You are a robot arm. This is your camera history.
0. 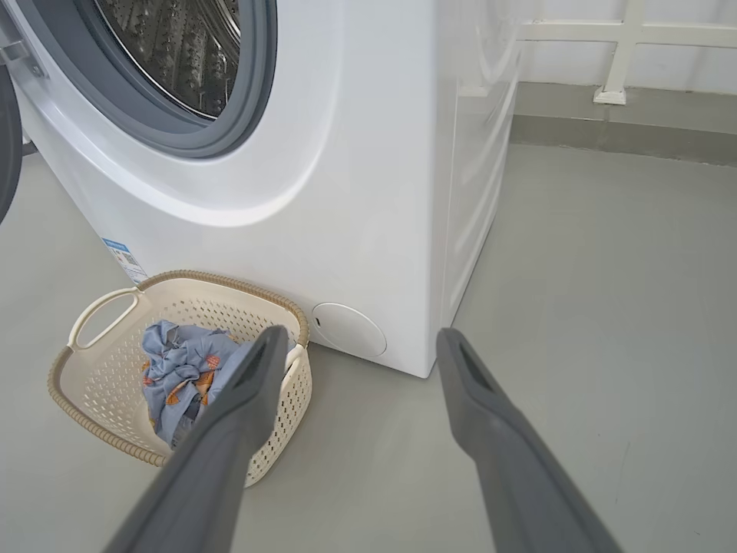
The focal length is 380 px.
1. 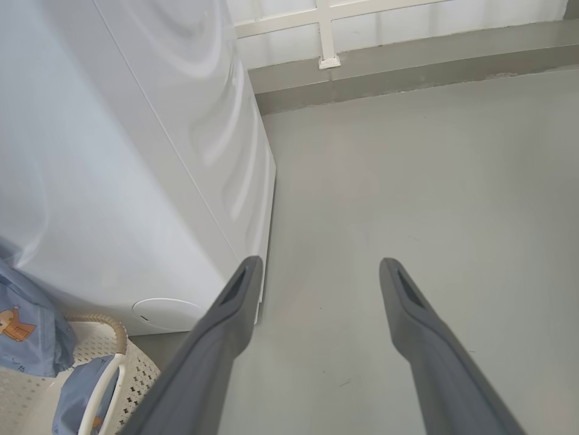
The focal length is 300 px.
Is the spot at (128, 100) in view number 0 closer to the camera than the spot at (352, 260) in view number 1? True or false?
true
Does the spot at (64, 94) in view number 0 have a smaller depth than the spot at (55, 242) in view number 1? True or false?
false
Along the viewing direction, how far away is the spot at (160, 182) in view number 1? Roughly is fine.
about 267 mm
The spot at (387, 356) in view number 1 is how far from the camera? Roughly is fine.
about 403 mm
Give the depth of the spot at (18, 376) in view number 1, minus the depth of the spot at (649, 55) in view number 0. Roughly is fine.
-491 mm
